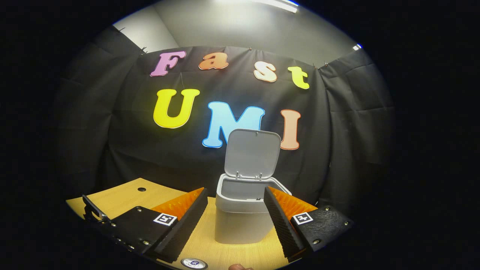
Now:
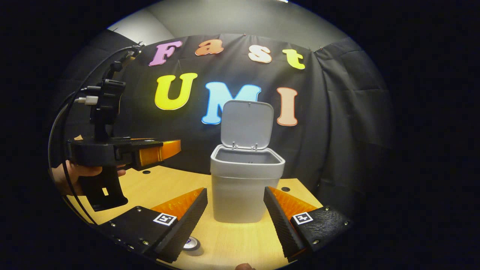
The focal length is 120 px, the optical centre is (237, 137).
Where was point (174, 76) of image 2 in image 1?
[175, 91]
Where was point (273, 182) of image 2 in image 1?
hidden
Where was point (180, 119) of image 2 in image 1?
[179, 139]
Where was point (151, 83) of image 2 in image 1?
[151, 95]
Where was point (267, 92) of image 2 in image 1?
[271, 114]
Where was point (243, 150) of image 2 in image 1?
[247, 180]
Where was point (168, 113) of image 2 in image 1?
[167, 131]
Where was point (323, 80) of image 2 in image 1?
[327, 100]
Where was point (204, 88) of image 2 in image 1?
[206, 107]
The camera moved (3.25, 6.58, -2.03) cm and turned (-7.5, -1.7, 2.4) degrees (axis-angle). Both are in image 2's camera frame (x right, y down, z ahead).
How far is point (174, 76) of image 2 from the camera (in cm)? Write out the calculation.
Match in image 1: (175, 91)
Lens distortion: too large to triangulate
Depth by eye ≈ 62.4 cm
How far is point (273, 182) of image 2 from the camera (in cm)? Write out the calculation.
Match in image 1: hidden, so can't triangulate
Depth by eye ≈ 26.1 cm
